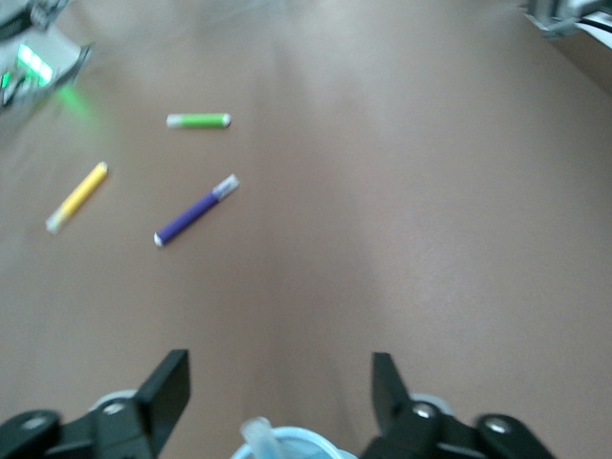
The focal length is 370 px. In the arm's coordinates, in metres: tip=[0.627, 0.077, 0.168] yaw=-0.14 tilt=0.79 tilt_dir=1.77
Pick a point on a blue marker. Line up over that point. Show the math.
Blue marker: pixel (230, 184)
Where the gripper would land: (362, 421)
Error right in the image ~ -0.149 m
Error up in the image ~ 0.295 m
Image right, in the arm's axes = (cos(yaw), sin(yaw)) = (cos(-0.14), sin(-0.14)) = (0.990, -0.140)
Image up, in the arm's axes = (-sin(yaw), cos(yaw)) = (0.140, 0.990)
Move = error right * image right + error up * image up = -0.149 * (0.990, -0.140) + 0.295 * (0.140, 0.990) = (-0.106, 0.313) m
Target = tip + move = (0.627, 0.077) + (-0.106, 0.313) = (0.521, 0.390) m
Length of the move = sqrt((-0.106)**2 + 0.313**2) = 0.330 m
Already lined up (within 0.02 m)? 0.330 >= 0.02, so no
